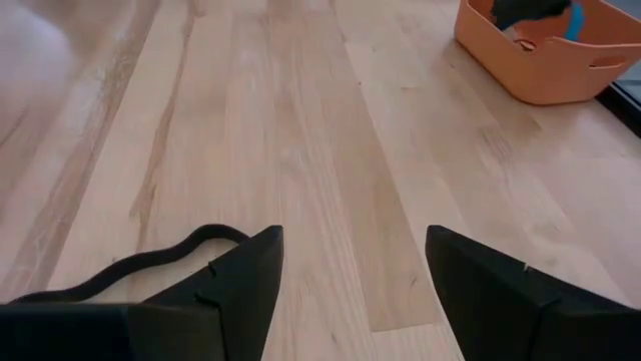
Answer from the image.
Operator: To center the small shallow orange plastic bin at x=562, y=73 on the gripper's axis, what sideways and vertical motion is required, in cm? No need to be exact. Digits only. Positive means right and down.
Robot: 23, -4
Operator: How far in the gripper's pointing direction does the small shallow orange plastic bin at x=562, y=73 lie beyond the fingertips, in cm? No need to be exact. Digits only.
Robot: 25
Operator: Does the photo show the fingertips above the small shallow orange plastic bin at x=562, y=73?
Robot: no
